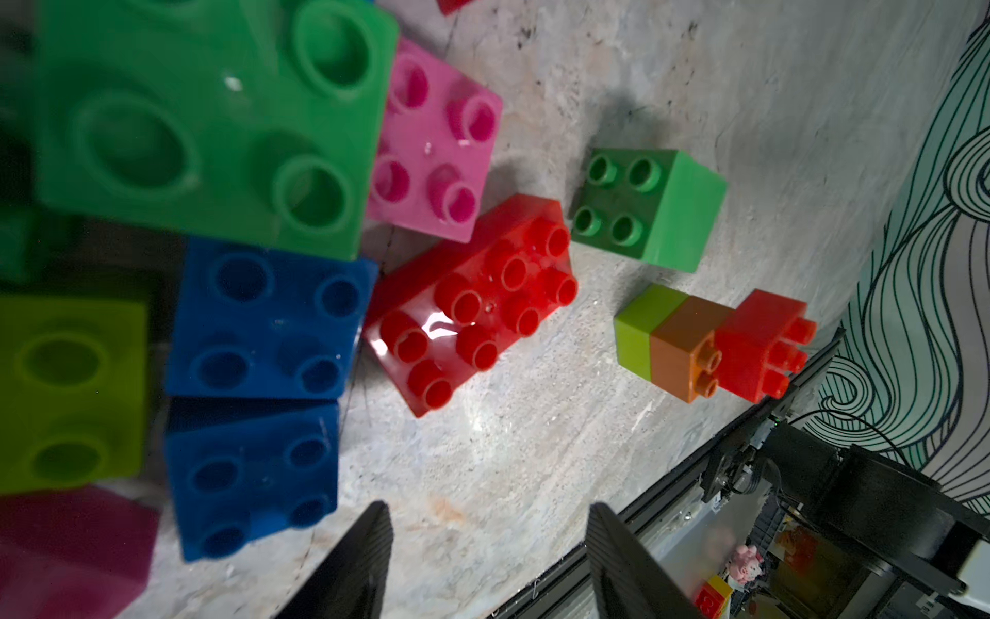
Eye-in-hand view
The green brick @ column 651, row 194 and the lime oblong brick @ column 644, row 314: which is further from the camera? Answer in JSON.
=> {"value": "lime oblong brick"}
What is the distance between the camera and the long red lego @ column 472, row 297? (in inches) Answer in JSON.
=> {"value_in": 3.6}
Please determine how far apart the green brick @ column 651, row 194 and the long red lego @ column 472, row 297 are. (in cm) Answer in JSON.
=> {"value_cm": 6.7}
